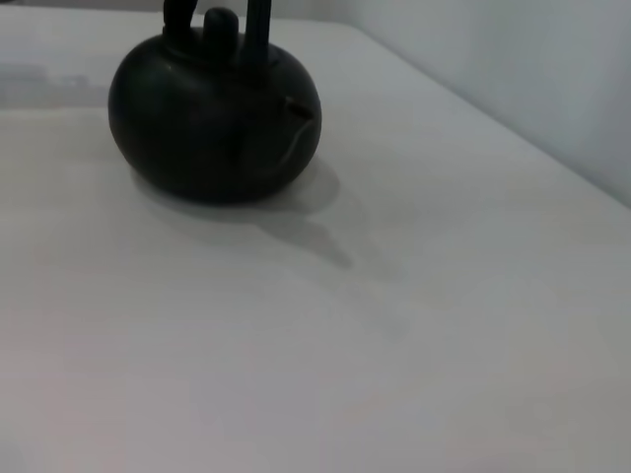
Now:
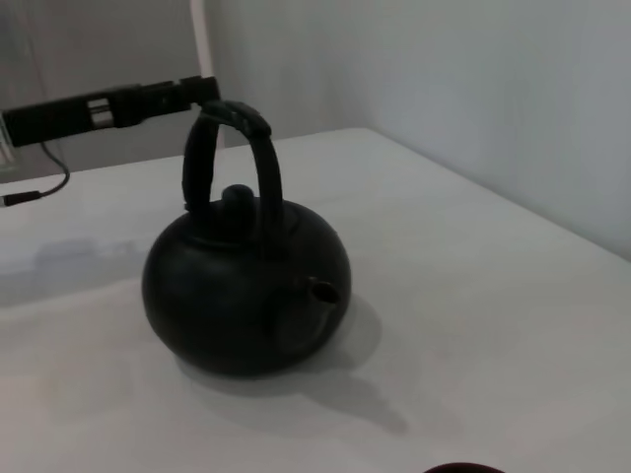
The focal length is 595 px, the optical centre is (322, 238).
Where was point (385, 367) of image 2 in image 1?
[339, 217]
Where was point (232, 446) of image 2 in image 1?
[183, 254]
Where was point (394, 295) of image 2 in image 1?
[356, 164]
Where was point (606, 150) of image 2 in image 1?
[579, 63]
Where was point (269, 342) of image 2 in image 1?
[233, 166]
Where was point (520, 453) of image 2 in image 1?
[450, 297]
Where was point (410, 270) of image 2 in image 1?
[374, 148]
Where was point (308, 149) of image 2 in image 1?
[287, 31]
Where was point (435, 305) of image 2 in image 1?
[392, 179]
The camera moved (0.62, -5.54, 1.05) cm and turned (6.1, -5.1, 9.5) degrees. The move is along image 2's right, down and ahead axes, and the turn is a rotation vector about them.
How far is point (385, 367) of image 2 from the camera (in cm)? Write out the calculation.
Match in image 1: (339, 217)
Lens distortion: small
With the camera's turn undone = (339, 217) rotated by (-6.1, 5.1, -9.5) degrees = (394, 273)
Parallax in y = 273 − 367 = -94 px
Pixels from centre = 273 − 238 = 35 px
Depth = (focal length × move down − pixels from centre × move ahead) / parallax = (595 × (-5.54) − 35 × 1.05) / (-94) = (-3296.3 − 36.75) / (-94) = -3333.05 / (-94) = 35.5 cm
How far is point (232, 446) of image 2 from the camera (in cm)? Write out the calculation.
Match in image 1: (183, 254)
Lens distortion: small
With the camera's turn undone = (183, 254) rotated by (-6.1, 5.1, -9.5) degrees = (246, 335)
Parallax in y = 335 − 446 = -111 px
Pixels from centre = 335 − 238 = 97 px
Depth = (focal length × move down − pixels from centre × move ahead) / parallax = (595 × (-5.54) − 97 × 1.05) / (-111) = (-3296.3 − 101.85) / (-111) = -3398.15 / (-111) = 30.6 cm
